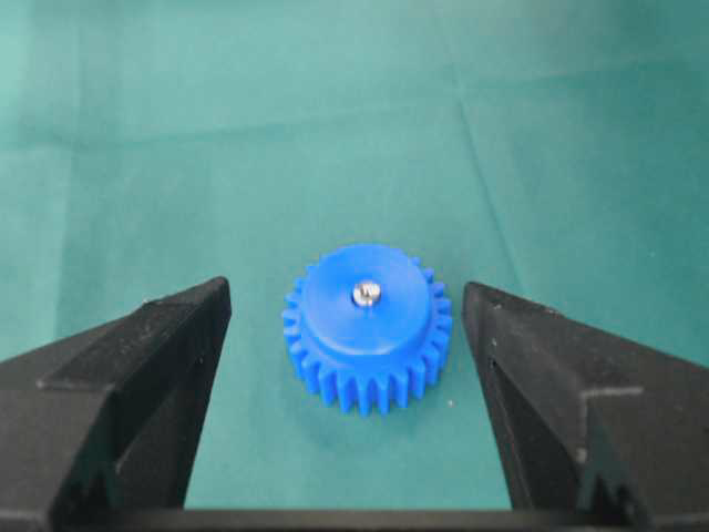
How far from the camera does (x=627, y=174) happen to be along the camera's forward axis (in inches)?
16.19

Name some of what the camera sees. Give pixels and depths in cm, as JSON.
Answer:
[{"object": "gear", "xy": [367, 325], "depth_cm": 31.5}, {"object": "shaft", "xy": [367, 293], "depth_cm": 32.1}]

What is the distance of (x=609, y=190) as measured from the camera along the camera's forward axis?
406 mm

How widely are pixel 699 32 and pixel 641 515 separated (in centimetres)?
47.4

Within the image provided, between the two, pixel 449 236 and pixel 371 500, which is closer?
pixel 371 500

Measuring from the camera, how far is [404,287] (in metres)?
0.325

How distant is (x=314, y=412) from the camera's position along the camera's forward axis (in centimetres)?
34.1

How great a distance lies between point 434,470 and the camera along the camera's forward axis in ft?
1.061

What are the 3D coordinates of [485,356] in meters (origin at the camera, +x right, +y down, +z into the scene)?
(0.028, 0.016, 0.147)

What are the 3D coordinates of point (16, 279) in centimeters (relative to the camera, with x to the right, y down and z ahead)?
(-18.1, 0.2, 39.0)

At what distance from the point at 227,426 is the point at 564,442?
251mm

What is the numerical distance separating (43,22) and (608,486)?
1.722 feet

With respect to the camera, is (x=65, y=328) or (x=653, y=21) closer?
(x=65, y=328)

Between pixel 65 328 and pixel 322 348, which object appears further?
pixel 65 328

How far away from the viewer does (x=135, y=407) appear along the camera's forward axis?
0.104 metres

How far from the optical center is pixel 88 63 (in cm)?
48.3

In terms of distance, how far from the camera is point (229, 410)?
1.127ft

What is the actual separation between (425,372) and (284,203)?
5.36 inches
